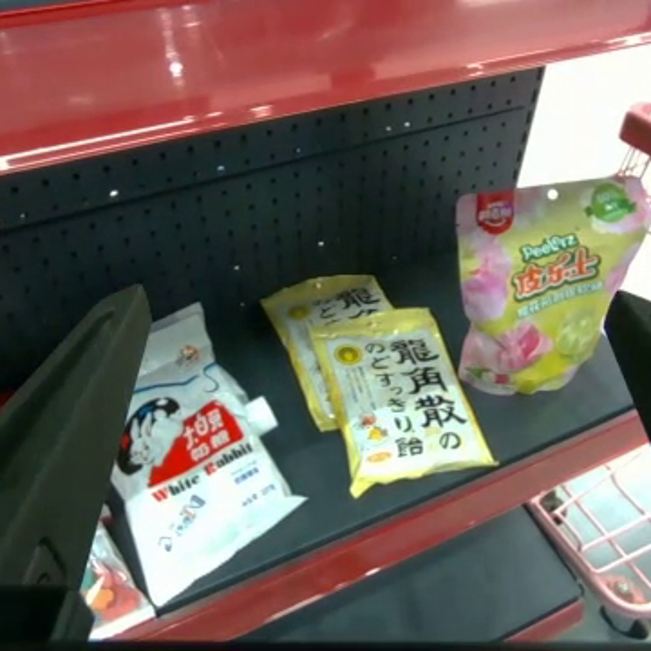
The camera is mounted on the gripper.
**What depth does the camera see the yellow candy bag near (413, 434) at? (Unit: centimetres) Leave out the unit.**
53.3

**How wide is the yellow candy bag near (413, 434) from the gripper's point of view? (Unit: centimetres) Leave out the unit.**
11.9

